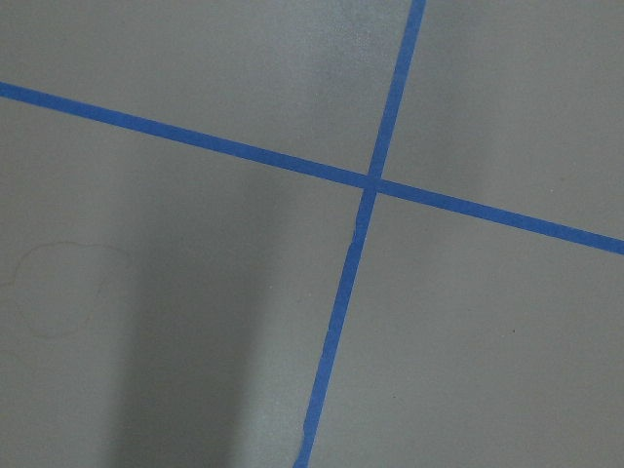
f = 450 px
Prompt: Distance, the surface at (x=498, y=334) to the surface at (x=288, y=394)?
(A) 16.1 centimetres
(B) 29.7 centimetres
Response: (A)

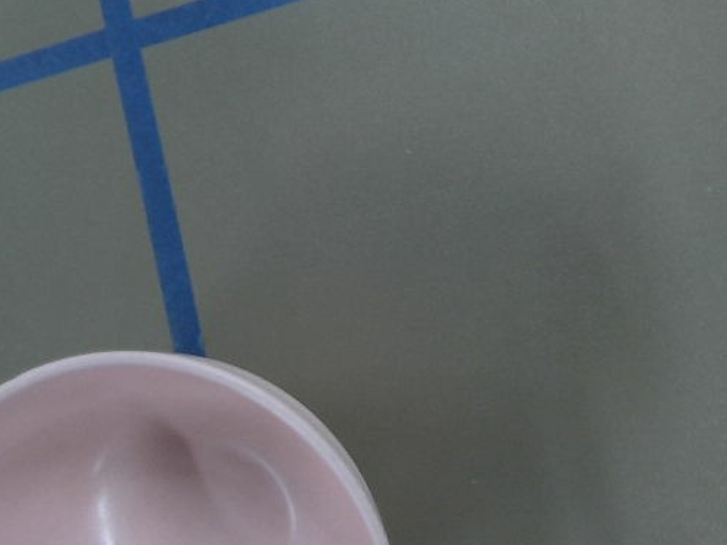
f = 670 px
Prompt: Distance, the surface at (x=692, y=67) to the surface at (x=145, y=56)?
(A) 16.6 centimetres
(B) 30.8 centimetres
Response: (A)

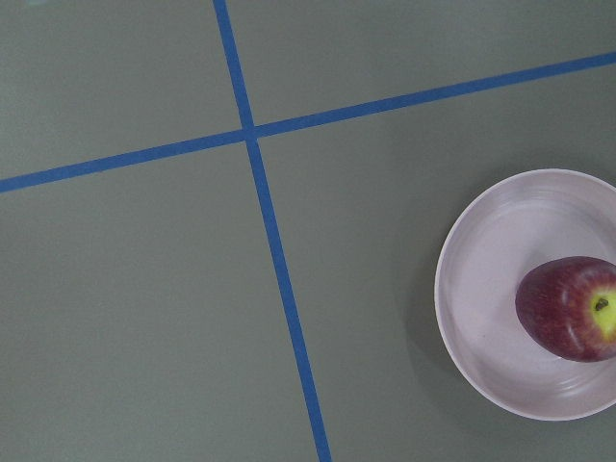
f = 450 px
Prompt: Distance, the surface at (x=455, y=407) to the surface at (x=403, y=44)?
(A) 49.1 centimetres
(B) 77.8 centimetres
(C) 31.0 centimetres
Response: (C)

